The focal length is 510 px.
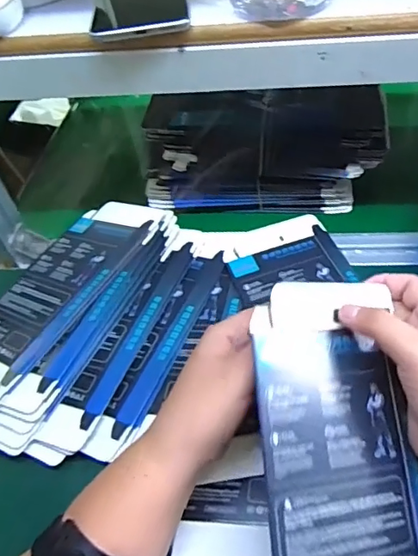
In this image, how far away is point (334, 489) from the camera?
31.1 centimetres

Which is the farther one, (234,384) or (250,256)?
(250,256)

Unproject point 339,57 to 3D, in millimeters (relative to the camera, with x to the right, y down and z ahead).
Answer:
(100, -170, 364)

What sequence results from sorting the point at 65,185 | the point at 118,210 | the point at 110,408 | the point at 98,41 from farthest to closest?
the point at 65,185 → the point at 118,210 → the point at 110,408 → the point at 98,41

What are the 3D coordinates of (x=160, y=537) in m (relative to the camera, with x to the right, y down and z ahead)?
(-0.026, 0.148, 0.335)

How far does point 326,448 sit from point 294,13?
0.951 ft

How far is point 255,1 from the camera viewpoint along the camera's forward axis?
345mm

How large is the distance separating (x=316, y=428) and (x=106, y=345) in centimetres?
21.0

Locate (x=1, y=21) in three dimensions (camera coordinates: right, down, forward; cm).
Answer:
(-16.4, -20.4, 39.9)

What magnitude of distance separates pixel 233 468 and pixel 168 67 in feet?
1.010

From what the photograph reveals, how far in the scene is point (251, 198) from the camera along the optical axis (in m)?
0.554

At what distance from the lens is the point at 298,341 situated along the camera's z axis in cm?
33.2

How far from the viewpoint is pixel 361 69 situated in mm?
368

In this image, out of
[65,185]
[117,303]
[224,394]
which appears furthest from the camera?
[65,185]

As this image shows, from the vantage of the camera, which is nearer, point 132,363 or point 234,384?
point 234,384

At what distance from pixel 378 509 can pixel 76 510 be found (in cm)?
17.7

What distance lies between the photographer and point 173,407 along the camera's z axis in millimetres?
342

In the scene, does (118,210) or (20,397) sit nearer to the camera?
(20,397)

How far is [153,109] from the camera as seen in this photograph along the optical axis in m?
0.509

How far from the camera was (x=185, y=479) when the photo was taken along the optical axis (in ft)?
1.093

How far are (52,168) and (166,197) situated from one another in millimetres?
313

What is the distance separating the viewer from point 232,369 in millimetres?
333

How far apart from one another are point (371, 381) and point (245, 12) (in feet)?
0.902
